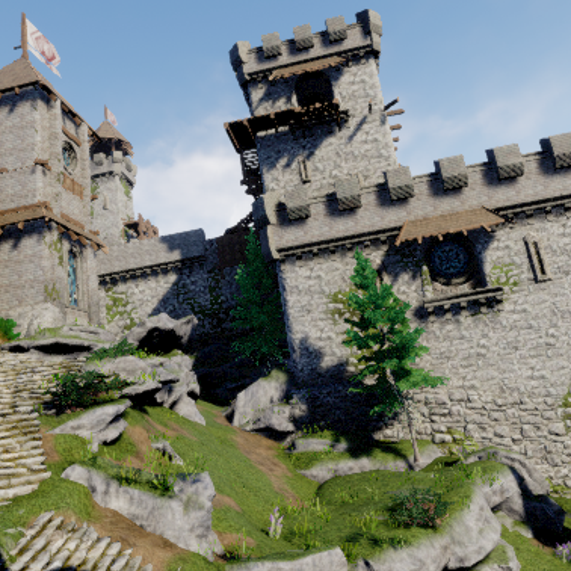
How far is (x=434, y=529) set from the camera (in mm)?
15865

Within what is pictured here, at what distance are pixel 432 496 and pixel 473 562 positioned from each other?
2119 millimetres

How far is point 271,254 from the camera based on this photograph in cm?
2851

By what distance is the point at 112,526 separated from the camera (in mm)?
10695

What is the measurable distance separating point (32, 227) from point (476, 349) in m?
26.2

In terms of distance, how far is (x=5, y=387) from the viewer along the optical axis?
16485 mm

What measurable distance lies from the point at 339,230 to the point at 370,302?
6237 mm

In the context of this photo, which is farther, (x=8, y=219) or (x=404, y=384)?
(x=8, y=219)

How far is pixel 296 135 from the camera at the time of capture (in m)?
36.1

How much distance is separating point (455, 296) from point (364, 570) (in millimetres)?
16432

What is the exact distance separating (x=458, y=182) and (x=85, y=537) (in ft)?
81.8

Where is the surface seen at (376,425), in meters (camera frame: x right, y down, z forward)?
(4.75, 7.27, 25.67)

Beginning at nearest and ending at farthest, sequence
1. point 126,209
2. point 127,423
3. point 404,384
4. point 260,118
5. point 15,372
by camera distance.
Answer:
point 127,423 < point 15,372 < point 404,384 < point 260,118 < point 126,209

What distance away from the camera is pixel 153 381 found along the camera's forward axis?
18840 mm

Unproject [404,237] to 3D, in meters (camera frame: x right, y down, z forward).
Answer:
(6.54, -2.68, 26.97)

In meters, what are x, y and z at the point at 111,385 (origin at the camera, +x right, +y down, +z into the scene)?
(-5.72, 3.27, 15.72)

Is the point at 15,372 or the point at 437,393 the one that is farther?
the point at 437,393

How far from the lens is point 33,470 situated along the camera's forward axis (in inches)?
449

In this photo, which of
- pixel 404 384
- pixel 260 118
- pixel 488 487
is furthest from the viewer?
pixel 260 118

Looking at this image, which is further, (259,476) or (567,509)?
(567,509)

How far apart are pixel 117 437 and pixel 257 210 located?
1727cm

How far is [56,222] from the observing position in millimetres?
28426

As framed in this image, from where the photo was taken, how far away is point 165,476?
1258 centimetres
